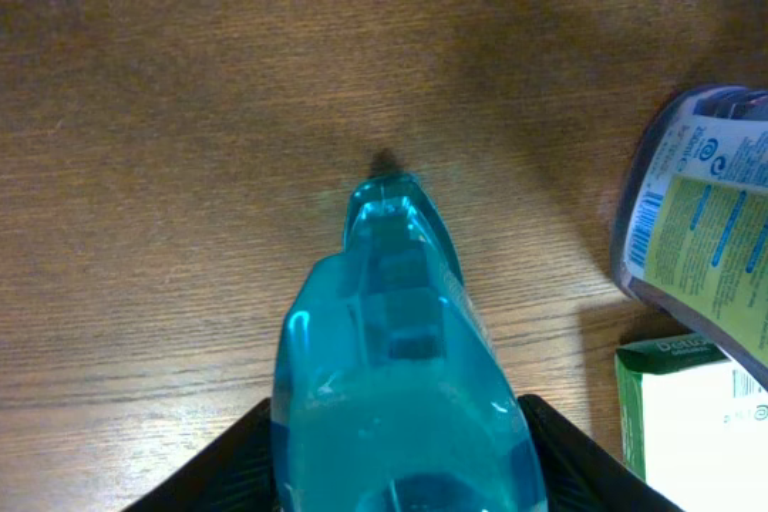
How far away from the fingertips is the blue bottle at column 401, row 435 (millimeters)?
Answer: 24
